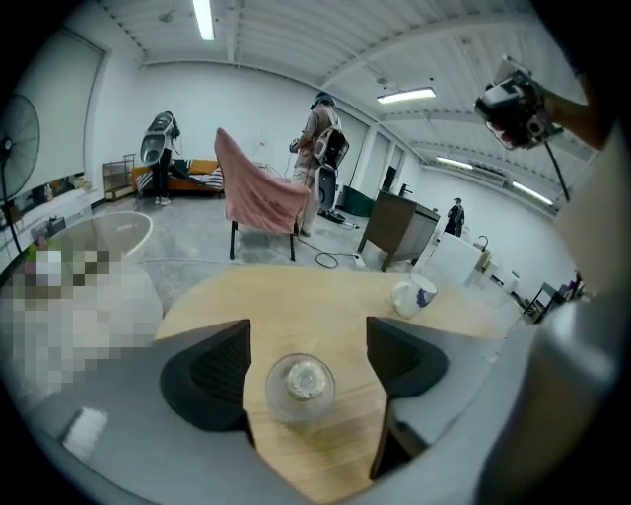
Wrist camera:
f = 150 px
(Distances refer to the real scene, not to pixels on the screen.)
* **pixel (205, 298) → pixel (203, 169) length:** 318.6 centimeters
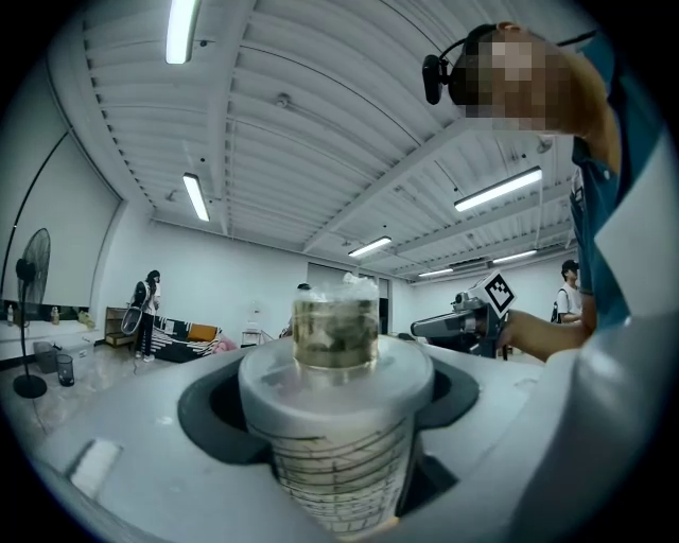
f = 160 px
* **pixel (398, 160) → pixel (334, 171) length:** 77.9 centimeters
